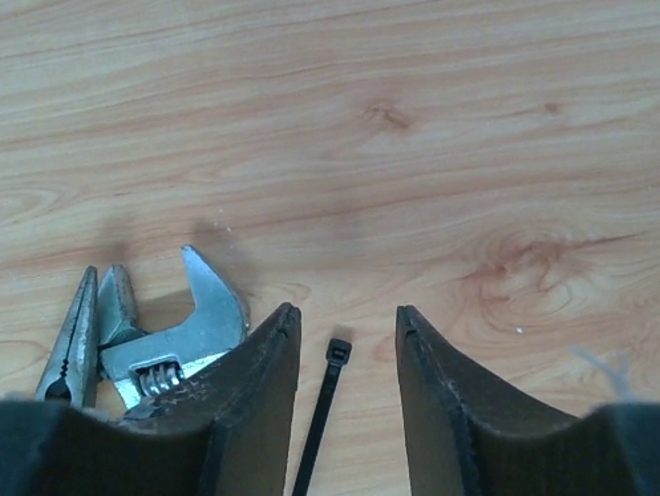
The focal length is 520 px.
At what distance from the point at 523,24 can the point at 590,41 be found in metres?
0.024

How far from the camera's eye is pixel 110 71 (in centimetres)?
18.5

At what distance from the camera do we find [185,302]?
0.596ft

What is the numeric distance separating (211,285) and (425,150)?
0.086m

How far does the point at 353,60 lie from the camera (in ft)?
0.594

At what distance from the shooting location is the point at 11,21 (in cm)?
18.7

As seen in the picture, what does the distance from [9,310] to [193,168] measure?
0.268 feet

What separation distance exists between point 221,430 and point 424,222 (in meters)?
0.129

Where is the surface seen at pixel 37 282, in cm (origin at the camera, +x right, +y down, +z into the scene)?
(-10.3, 1.2, 18.4)

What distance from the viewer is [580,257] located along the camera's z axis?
175mm

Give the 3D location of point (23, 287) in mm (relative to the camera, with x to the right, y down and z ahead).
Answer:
(-108, 14, 185)

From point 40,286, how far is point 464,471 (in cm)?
17.1

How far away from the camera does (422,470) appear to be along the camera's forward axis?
0.305 ft

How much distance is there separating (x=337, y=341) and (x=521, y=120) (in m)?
0.100

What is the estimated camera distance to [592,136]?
0.577 ft

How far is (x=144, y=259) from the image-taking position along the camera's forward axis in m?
0.183

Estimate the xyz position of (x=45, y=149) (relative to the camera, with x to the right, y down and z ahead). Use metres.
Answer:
(-0.100, -0.035, 0.185)

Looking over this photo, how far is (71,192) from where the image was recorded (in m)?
0.185
